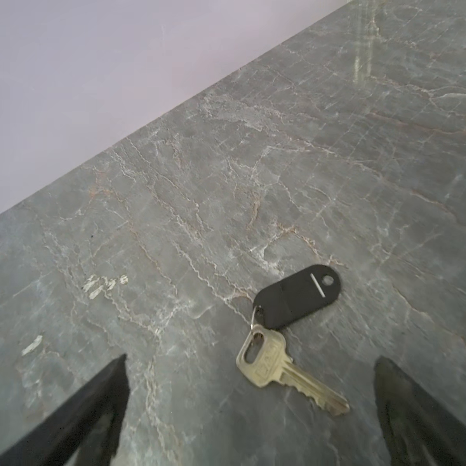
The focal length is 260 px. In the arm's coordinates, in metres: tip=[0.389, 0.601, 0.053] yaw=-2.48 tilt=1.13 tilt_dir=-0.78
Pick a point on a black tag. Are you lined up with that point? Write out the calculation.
Black tag: pixel (297, 294)
Where the gripper would land if lowered straight down: (268, 386)
Offset right in the picture ≈ 0.019 m
Offset up in the picture ≈ 0.039 m
Picture right, in the arm's axes = (cos(yaw), sin(yaw)) = (cos(-2.48), sin(-2.48)) = (-0.789, -0.614)
Picture up, in the arm's axes = (-sin(yaw), cos(yaw)) = (0.614, -0.789)
Move = offset right × picture right + offset up × picture up = 0.019 × (-0.789, -0.614) + 0.039 × (0.614, -0.789) = (0.009, -0.042) m
New position = tip + move = (0.389, 0.601) + (0.009, -0.042) = (0.398, 0.559) m
Distance to move = √(0.009² + (-0.042)²) = 0.043 m
Lined up (within 0.02 m)? 0.043 ≥ 0.02, so no
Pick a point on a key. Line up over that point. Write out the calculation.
Key: pixel (270, 371)
Where the gripper would land if lowered straight down: (268, 386)
Offset right in the picture ≈ 0.002 m
Offset up in the picture ≈ 0.006 m
Picture right, in the arm's axes = (cos(yaw), sin(yaw)) = (cos(-2.48), sin(-2.48)) = (-0.789, -0.614)
Picture up, in the arm's axes = (-sin(yaw), cos(yaw)) = (0.614, -0.789)
Move = offset right × picture right + offset up × picture up = 0.002 × (-0.789, -0.614) + 0.006 × (0.614, -0.789) = (0.002, -0.006) m
New position = tip + move = (0.389, 0.601) + (0.002, -0.006) = (0.391, 0.595) m
Distance to move = √(0.002² + (-0.006)²) = 0.006 m
Lined up to begin with (within 0.02 m)? 0.006 < 0.02, so yes
